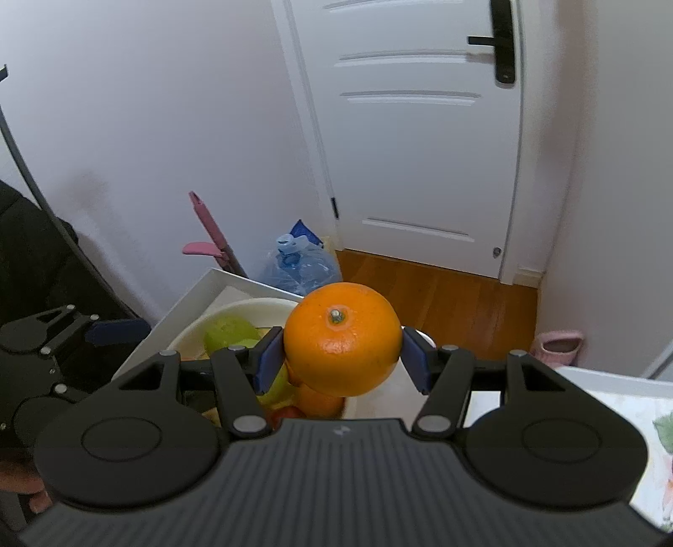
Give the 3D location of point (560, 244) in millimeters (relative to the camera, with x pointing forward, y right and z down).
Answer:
(885, 759, -50)

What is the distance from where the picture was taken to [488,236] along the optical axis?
1.138 meters

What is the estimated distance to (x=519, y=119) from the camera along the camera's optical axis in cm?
78.9

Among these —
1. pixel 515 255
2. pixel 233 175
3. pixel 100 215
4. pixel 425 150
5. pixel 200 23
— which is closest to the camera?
pixel 100 215

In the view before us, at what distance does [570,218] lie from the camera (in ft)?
2.580

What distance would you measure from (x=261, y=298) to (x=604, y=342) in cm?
56.2

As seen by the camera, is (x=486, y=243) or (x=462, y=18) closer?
(x=462, y=18)

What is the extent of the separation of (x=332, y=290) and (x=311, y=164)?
1.230 m

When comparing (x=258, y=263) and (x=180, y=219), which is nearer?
(x=180, y=219)

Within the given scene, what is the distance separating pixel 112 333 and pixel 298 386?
152 millimetres

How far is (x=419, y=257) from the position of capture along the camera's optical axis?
138.8cm

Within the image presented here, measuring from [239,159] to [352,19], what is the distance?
604 millimetres

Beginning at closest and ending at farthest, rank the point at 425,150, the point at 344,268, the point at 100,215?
the point at 100,215
the point at 425,150
the point at 344,268

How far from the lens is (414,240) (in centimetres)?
133.2

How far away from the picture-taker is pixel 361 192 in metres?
1.295

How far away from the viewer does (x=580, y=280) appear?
0.615m

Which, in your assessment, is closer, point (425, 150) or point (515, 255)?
point (425, 150)

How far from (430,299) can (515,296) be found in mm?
379

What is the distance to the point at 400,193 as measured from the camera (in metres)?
1.208

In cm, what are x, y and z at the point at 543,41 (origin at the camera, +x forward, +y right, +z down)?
(57.9, 57.5, -61.6)

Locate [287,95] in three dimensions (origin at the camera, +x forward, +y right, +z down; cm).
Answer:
(106.4, -19.7, -61.8)

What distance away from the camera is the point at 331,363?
4.59 inches

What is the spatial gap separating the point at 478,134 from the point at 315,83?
0.612 metres
